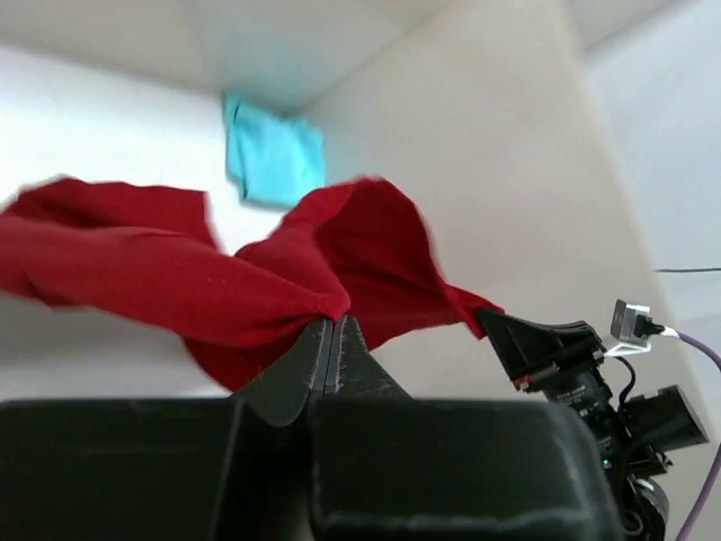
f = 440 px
**camera to the surface at (x=165, y=446) distance pls
Use cm.**
3.2cm.

**camera to the surface at (x=227, y=23) distance pls
Use cm.**
66.2cm.

**camera to the surface at (x=383, y=445) distance pls
Use cm.**
3.2cm.

**camera to the surface at (x=119, y=419) distance pls
Use cm.**
3.3cm.

**camera to the surface at (x=441, y=337) distance pls
Use cm.**
84.7cm.

**camera to the surface at (x=486, y=111) distance pls
Use cm.**
76.1cm.

**Looking at this photo, what's the depth of the surface at (x=20, y=133) in cm?**
54.1cm.

